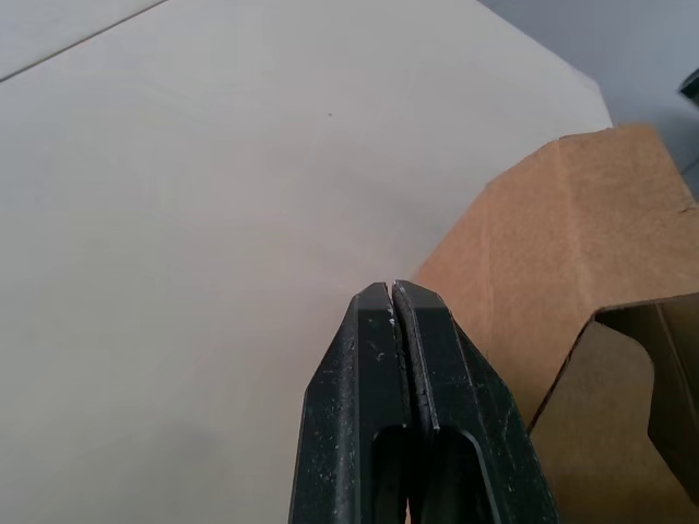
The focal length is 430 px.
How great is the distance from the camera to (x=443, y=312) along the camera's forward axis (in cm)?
7.4

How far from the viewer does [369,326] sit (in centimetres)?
7.1

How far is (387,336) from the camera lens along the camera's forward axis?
7.0 centimetres

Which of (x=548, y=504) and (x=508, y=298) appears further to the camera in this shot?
(x=508, y=298)

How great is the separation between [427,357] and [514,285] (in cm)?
4.3

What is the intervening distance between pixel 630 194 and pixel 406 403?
0.071 m

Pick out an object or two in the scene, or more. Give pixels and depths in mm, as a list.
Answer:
- box wall (546,230): 98 mm

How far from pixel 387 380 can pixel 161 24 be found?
9.02 inches

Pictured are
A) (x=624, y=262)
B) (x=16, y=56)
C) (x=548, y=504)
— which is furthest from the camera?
(x=16, y=56)

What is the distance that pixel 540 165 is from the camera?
0.109 meters

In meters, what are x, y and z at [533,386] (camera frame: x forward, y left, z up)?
(0.078, -0.034, -0.023)

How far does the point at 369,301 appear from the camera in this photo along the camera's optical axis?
8.0cm

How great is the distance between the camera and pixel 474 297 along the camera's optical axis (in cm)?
11.1

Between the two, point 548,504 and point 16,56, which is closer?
point 548,504

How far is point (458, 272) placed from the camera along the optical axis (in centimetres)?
12.5

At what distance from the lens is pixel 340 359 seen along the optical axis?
6.8 centimetres

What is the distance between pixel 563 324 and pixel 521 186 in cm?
4.7

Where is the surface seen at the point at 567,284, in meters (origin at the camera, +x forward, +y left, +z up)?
(0.083, -0.042, -0.004)
